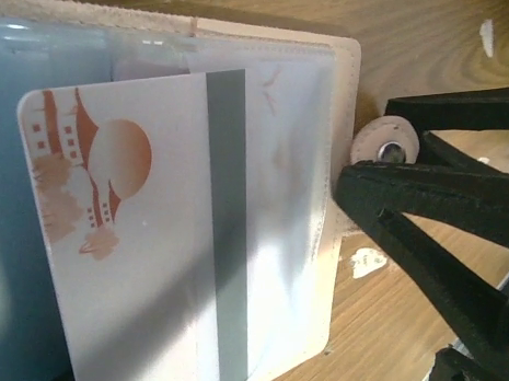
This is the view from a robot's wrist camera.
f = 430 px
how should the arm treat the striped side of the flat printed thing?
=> avoid scratching the stripe
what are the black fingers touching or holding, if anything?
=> the tan strap tab with a metal snap
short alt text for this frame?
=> Black gripper at a card wallet's snap tab
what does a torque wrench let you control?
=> how tightly a fastener is turned
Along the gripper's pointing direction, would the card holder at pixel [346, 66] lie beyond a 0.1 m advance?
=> no
